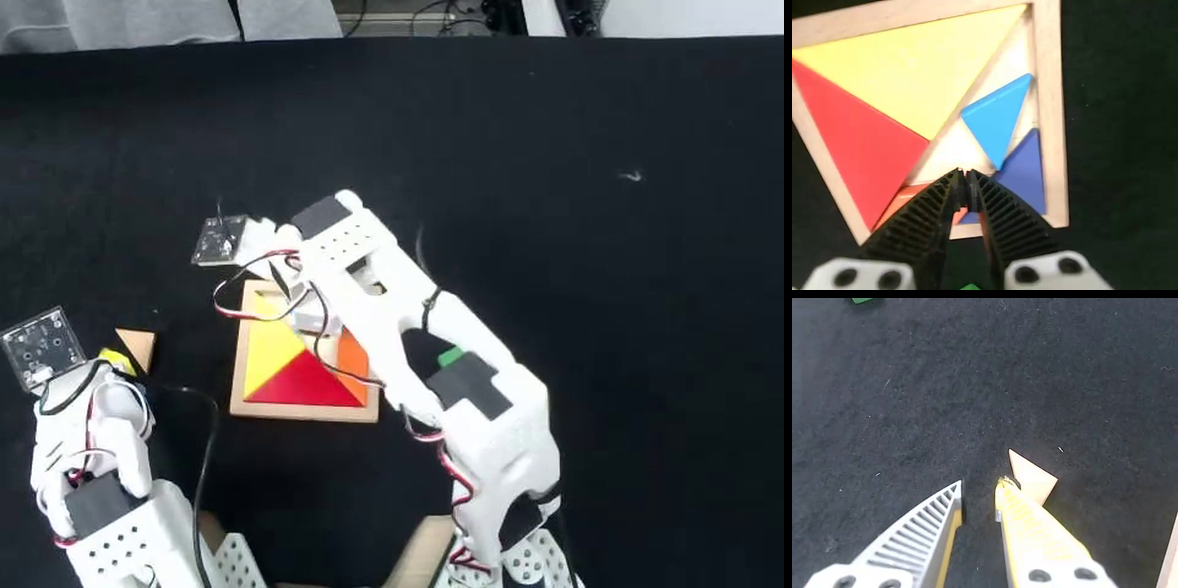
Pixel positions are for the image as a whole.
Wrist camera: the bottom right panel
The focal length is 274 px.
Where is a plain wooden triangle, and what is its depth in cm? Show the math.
Position in the image: (1033, 478)
Edges: (1020, 486), (1034, 464)
Apparent size = sqrt((1034 - 1020)**2 + (486 - 464)**2) = 26 px
Physical size ~ 1.6 cm
Distance = focal length * physical size / apparent size = 274 * 1.6 / 26 = 16.9 cm
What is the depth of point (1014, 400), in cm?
19.7
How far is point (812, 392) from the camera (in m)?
0.203
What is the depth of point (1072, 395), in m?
0.198
